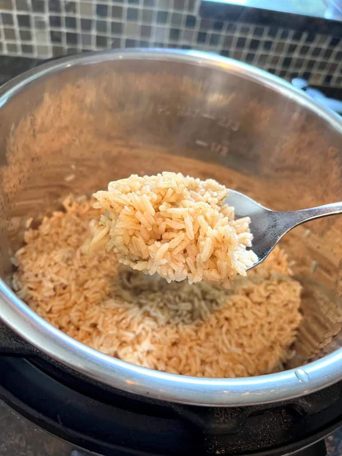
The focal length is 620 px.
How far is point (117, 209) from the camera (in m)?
0.32
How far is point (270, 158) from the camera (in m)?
0.41
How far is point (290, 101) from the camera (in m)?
0.38
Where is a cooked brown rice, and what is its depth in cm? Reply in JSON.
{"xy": [156, 305], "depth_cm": 38.4}
